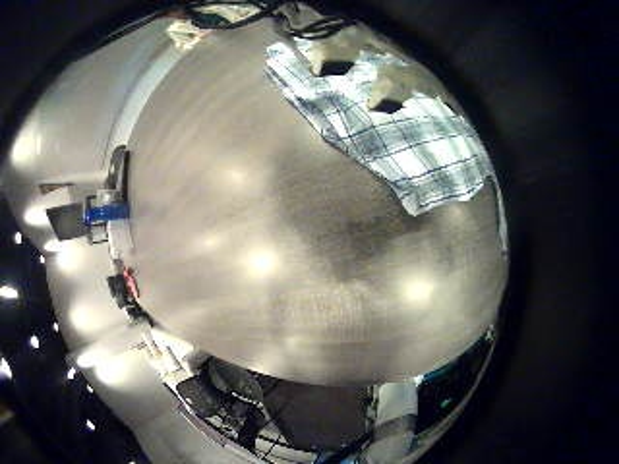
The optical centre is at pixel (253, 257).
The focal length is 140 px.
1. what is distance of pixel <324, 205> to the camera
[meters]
0.140 meters
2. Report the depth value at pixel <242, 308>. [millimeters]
237 millimeters
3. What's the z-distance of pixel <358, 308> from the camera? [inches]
5.4 inches
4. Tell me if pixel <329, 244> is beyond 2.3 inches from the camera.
Yes
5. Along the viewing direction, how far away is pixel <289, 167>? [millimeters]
150 millimeters
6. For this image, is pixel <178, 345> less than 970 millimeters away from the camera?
No
